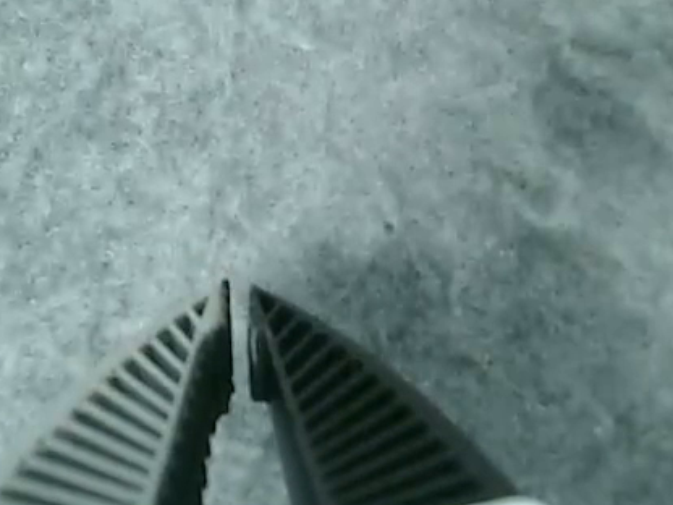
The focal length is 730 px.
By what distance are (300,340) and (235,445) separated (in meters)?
0.037

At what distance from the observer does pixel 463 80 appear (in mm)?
161

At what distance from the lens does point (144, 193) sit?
0.155 m

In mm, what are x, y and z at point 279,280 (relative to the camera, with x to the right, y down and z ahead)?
(-12, 6, 150)

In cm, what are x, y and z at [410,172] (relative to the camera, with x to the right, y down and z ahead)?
(1.6, -1.7, 15.7)

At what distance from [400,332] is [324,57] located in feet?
0.205

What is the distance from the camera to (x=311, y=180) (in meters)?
0.155

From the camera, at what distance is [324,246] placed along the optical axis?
0.152 metres

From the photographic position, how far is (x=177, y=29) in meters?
0.162

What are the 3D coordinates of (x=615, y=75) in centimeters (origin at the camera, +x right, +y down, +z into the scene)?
(6.1, -3.9, 16.1)

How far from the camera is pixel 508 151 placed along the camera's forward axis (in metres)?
0.158

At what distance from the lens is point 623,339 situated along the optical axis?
0.488ft

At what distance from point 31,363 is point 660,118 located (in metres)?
0.141

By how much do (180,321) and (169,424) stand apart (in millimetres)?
27

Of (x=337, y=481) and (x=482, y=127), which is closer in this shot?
(x=337, y=481)

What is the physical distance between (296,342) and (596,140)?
0.086 m

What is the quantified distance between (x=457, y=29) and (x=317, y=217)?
0.053 metres

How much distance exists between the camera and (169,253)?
0.498 ft

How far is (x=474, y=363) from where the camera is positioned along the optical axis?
0.147 meters

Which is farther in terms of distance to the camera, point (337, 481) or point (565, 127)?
point (565, 127)

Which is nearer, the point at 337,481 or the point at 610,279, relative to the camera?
the point at 337,481
